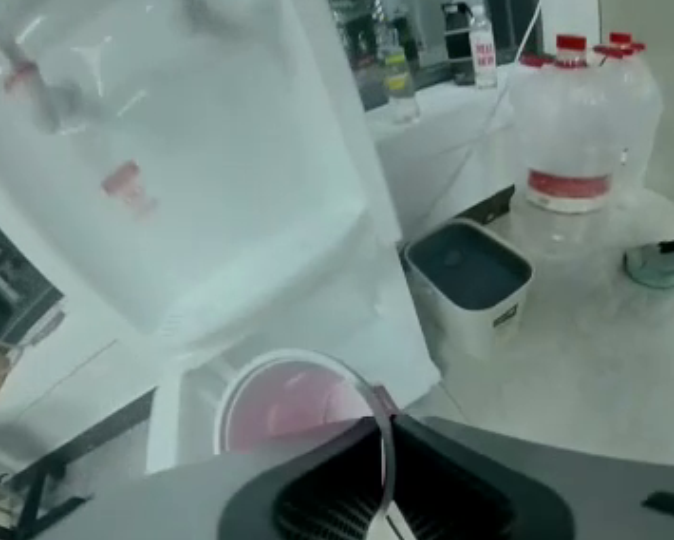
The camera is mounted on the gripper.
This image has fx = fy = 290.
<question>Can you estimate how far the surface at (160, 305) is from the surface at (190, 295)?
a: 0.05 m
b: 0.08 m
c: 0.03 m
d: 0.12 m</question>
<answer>c</answer>
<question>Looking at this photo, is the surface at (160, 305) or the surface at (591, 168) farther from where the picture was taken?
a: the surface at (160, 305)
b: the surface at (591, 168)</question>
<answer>b</answer>
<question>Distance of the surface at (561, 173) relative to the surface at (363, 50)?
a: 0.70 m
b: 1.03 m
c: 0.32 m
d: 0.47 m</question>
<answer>a</answer>
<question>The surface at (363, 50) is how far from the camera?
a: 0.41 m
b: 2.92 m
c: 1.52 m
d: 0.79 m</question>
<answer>d</answer>
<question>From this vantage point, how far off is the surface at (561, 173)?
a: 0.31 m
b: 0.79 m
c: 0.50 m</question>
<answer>c</answer>
